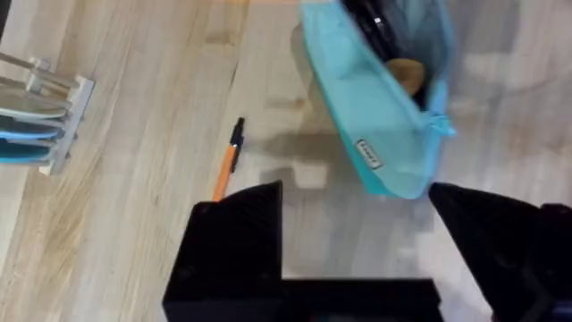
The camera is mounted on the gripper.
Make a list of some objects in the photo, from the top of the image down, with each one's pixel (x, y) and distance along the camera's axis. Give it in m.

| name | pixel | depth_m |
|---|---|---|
| white dish rack | [79, 89] | 0.391 |
| beige plate | [12, 105] | 0.323 |
| blue plate | [29, 134] | 0.330 |
| turquoise pencil case | [391, 142] | 0.295 |
| blue plate | [27, 149] | 0.344 |
| orange pen | [230, 160] | 0.371 |

